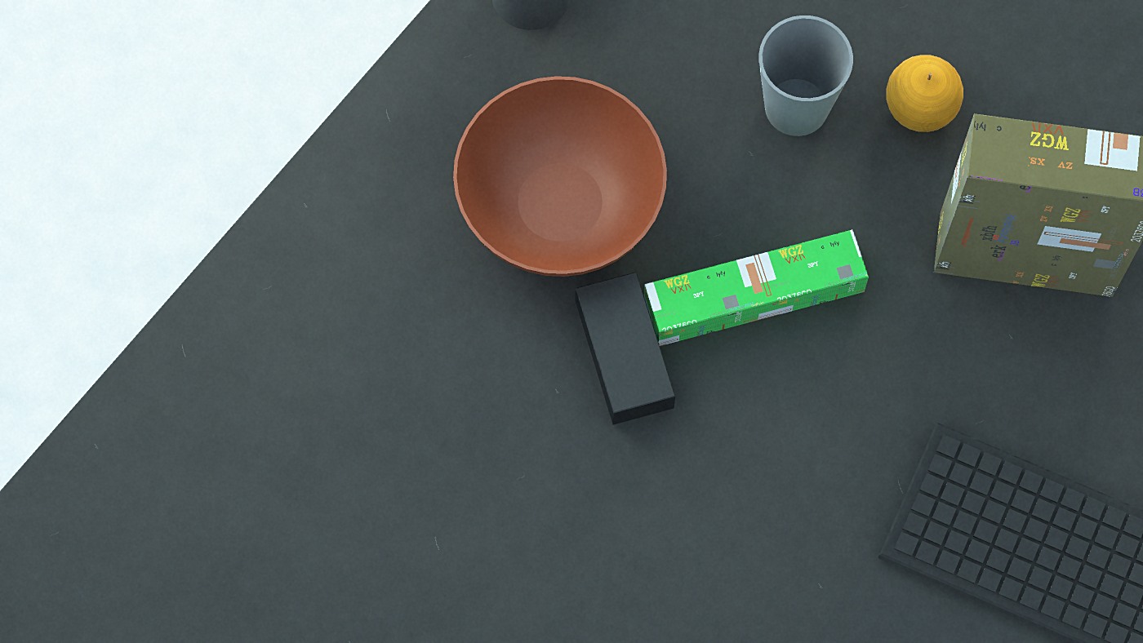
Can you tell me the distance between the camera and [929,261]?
2509 mm

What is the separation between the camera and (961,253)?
245.3 centimetres

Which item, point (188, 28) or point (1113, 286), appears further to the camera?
point (188, 28)

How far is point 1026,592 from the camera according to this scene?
7.849 ft

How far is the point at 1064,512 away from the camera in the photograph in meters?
2.415

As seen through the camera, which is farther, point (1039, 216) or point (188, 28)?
point (188, 28)

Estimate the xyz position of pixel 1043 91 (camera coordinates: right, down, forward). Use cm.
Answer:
(42.7, -20.8, 256.4)

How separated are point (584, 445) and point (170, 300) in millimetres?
387

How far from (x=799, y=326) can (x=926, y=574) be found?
0.248 meters

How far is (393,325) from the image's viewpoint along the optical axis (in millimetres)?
2488

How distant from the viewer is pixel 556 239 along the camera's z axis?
251.1 cm

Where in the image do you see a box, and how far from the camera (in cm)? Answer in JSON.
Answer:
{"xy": [624, 348], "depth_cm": 244.4}

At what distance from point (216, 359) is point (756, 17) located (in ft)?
1.905

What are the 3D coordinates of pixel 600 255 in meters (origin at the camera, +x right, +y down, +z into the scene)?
(0.025, -0.058, 2.486)

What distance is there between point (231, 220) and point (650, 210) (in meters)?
1.169

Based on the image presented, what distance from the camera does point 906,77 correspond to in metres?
2.504

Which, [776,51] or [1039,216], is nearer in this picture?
[1039,216]

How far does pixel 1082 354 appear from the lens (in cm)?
248.1
